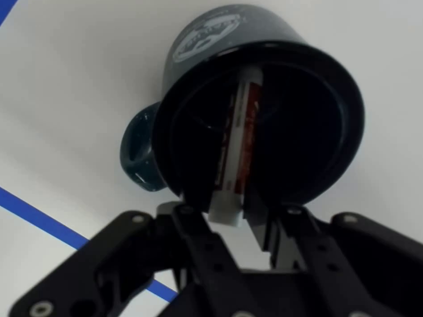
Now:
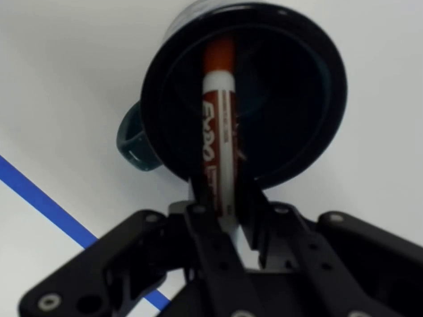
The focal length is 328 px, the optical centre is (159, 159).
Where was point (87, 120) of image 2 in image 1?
[87, 156]
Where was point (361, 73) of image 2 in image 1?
hidden
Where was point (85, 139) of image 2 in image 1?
[87, 173]
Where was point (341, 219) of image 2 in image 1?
on the gripper
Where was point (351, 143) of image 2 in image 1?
hidden
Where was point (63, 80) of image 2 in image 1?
[58, 124]
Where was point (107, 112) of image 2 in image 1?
[104, 148]
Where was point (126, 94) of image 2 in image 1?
[119, 130]
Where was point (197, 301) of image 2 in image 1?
on the gripper
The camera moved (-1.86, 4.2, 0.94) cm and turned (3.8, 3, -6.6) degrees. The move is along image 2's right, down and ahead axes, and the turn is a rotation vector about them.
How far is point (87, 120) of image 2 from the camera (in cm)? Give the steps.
In image 1: (87, 156)
Lens distortion: small
Without the rotation = (87, 156) rotated by (-3.8, -3, 6.6) degrees = (68, 168)
Parallax in y = 168 − 120 = 48 px
Pixels from centre = 168 − 159 = 9 px
Depth = (focal length × move down − pixels from centre × move ahead) ÷ parallax = (328 × 4.2 − 9 × 0.94) ÷ 48 = (1377.6 − 8.46) ÷ 48 = 1369.14 ÷ 48 = 28.5 cm
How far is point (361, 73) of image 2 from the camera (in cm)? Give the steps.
In image 1: hidden, so can't triangulate
Depth ≈ 24.0 cm
